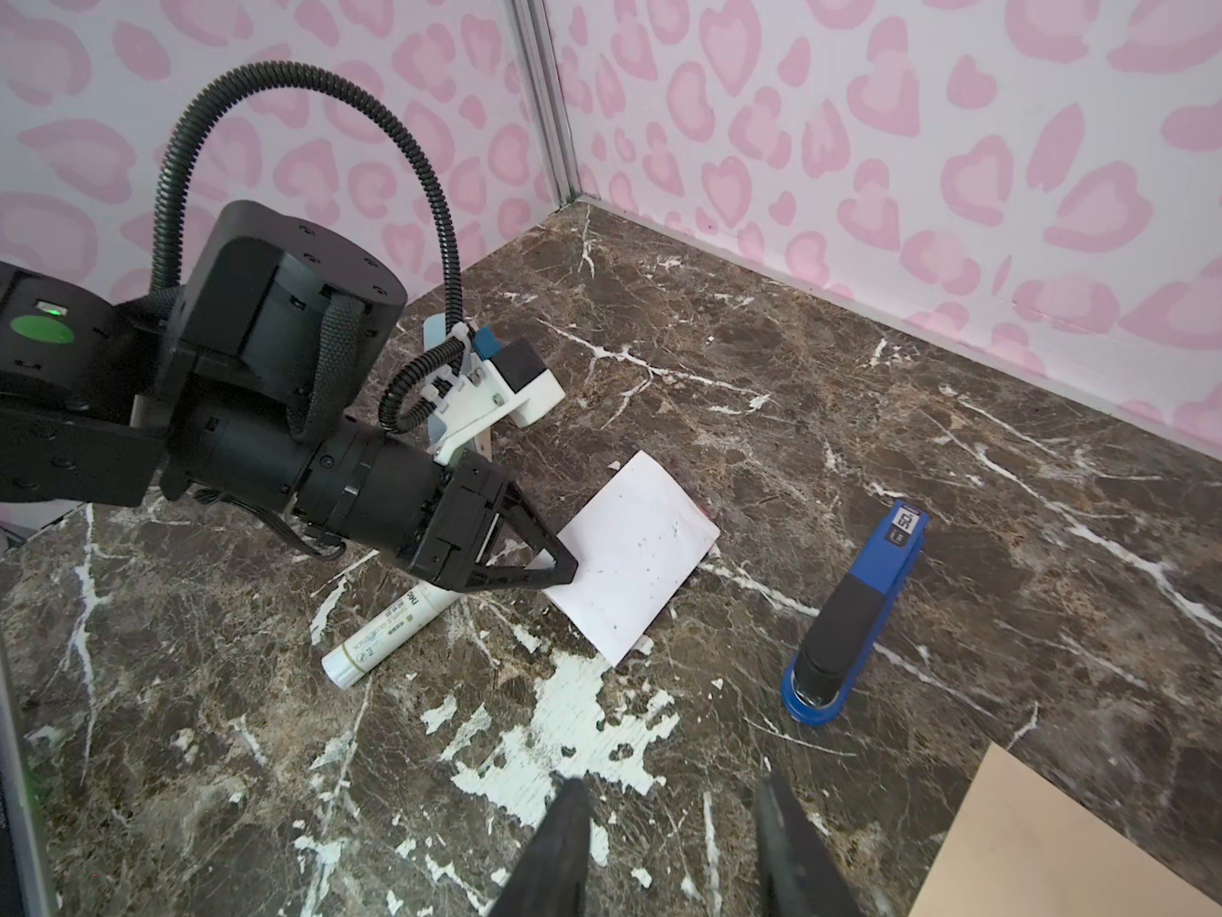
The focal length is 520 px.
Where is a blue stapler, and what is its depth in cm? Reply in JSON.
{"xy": [856, 619], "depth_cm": 29.2}
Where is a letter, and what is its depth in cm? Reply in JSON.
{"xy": [637, 553], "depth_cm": 37.2}
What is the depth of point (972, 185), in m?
0.434
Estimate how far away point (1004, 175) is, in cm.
41.4
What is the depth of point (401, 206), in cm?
64.6
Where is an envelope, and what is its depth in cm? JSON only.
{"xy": [1057, 850], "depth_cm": 26.7}
